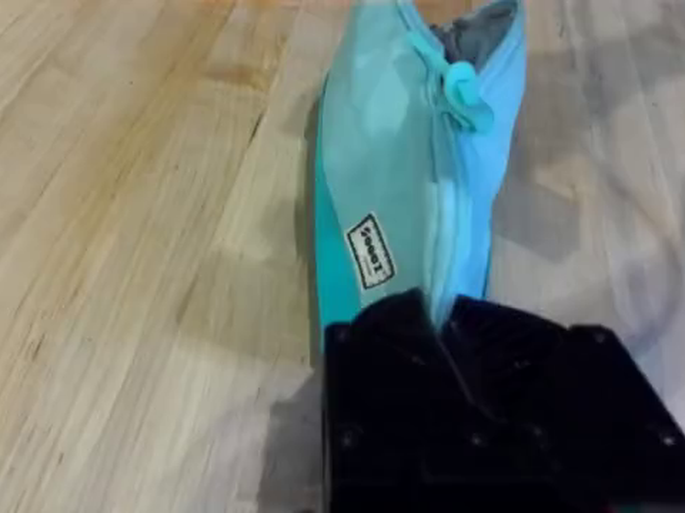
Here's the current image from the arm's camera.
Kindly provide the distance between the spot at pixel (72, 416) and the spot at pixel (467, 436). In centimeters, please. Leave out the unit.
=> 17.7
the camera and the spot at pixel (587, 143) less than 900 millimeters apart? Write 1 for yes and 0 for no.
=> 1
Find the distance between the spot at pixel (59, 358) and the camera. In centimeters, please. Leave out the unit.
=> 22.0
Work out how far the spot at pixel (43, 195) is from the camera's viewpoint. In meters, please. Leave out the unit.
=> 0.262
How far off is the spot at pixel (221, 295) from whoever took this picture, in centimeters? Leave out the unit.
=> 25.4
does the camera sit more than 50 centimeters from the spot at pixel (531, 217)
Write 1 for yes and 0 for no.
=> 0
